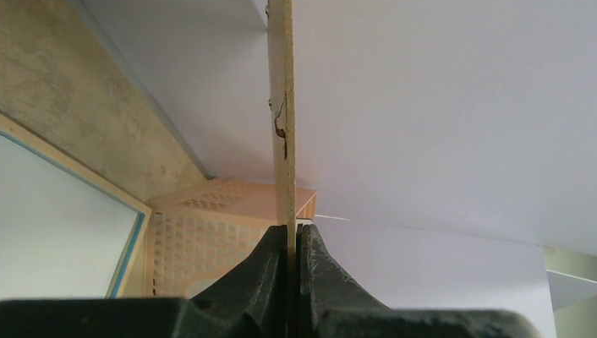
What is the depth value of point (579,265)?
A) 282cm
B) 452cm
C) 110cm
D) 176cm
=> C)
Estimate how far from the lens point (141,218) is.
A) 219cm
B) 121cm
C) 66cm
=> C)
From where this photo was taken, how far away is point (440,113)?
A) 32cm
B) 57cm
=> B)
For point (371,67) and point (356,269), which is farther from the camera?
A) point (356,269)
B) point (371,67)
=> A)
